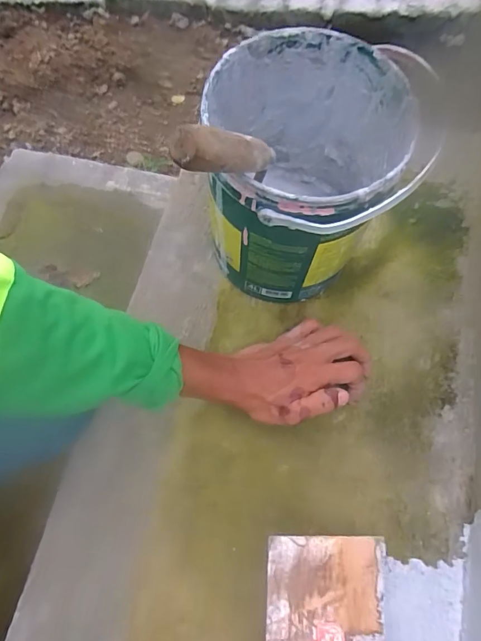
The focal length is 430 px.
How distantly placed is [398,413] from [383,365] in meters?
0.054

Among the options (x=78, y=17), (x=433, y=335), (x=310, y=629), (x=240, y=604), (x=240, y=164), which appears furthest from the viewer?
(x=78, y=17)

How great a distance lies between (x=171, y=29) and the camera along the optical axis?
1.569 metres

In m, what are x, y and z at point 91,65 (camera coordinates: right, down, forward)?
(-0.530, -0.906, 1.512)

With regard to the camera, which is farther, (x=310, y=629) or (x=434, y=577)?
(x=434, y=577)

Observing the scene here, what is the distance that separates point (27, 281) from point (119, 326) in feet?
0.247

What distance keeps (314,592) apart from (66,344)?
0.292m

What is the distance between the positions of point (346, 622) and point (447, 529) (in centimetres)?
13.5

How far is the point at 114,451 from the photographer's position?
435mm

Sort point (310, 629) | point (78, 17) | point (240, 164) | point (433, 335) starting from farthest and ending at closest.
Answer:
point (78, 17) > point (433, 335) > point (310, 629) > point (240, 164)

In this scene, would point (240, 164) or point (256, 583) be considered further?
point (256, 583)

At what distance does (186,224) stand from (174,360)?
223mm

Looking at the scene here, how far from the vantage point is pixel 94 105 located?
4.827 ft

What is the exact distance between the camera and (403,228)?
529 millimetres

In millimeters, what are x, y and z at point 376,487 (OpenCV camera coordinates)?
(139, 170, 433)

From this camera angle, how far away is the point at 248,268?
1.414 ft

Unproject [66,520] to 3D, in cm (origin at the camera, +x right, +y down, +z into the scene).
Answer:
(-16.7, 19.2, 40.8)

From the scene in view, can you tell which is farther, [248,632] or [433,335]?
[433,335]

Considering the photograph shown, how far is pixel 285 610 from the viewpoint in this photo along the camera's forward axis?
0.354m

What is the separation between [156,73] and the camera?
1.461 metres

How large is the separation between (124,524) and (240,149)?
0.359m

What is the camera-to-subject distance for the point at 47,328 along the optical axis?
29.8cm

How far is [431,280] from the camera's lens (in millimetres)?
502
